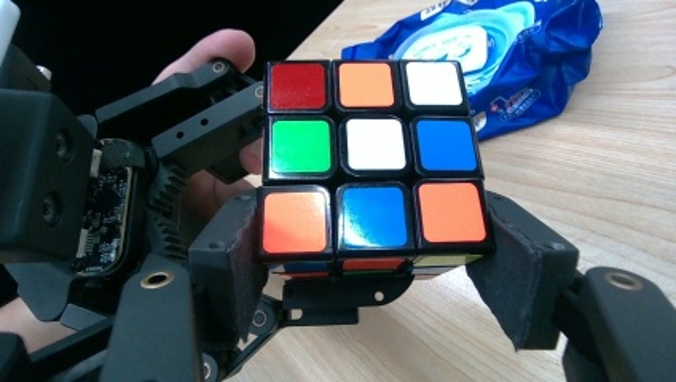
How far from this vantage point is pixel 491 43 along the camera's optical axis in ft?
0.812

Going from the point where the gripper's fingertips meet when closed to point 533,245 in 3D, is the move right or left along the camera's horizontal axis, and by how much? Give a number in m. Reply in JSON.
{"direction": "right", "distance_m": 0.028}

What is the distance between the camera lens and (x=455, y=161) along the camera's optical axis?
0.270 feet

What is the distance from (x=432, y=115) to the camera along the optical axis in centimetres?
8.6

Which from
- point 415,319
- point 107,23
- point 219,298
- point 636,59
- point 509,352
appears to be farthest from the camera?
point 107,23

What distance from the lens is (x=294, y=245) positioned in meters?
0.079

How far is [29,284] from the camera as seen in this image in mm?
109

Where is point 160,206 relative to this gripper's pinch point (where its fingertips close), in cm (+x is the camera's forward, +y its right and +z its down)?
(1.4, -7.3, -0.1)

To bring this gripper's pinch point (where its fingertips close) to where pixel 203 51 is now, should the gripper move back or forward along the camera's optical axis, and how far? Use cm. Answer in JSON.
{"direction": "forward", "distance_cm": 2.1}

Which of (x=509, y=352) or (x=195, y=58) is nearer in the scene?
(x=195, y=58)

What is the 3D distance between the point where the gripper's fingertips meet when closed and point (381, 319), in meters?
0.111

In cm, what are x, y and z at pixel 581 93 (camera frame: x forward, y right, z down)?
(22.4, 15.9, -6.4)

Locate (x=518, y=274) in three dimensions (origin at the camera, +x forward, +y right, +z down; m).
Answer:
(0.069, 0.037, 0.017)

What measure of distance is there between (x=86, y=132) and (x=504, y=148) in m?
0.223

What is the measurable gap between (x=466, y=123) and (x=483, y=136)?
16.5 cm

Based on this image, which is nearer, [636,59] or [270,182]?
[270,182]

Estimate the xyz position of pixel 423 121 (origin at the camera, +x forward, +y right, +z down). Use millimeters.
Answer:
(85, 21, -17)

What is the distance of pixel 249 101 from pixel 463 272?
14.4 cm

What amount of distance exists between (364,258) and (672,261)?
6.24 inches

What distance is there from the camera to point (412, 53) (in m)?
0.283

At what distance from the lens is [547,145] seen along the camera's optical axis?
0.213 metres

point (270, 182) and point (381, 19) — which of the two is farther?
point (381, 19)

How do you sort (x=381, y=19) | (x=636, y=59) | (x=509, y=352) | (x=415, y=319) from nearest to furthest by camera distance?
(x=509, y=352) → (x=415, y=319) → (x=636, y=59) → (x=381, y=19)

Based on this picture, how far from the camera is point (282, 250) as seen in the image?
7.8 cm

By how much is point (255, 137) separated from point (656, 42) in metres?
0.260

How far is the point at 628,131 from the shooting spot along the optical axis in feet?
0.636
